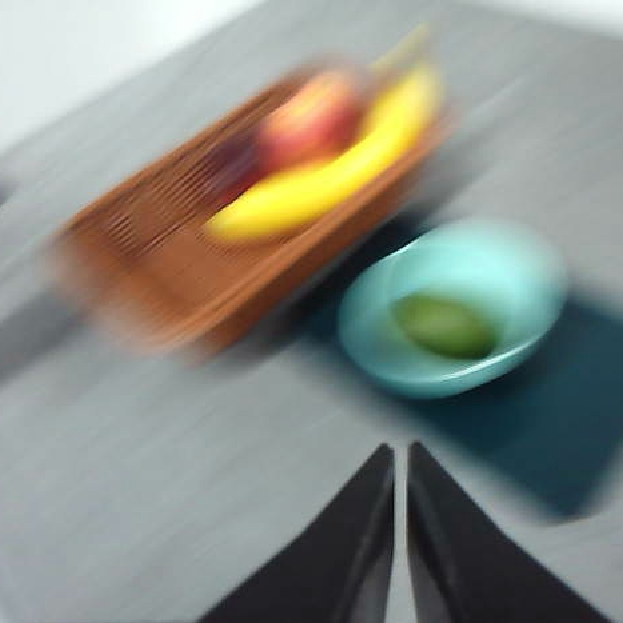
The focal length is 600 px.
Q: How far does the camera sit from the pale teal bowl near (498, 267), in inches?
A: Around 16.8 inches.
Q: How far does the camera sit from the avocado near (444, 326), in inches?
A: Around 15.4 inches.
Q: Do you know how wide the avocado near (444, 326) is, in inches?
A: 1.5 inches wide.
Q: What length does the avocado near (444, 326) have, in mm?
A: I'd say 76 millimetres.
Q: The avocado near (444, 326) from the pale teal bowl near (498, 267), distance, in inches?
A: It comes to 2.7 inches.
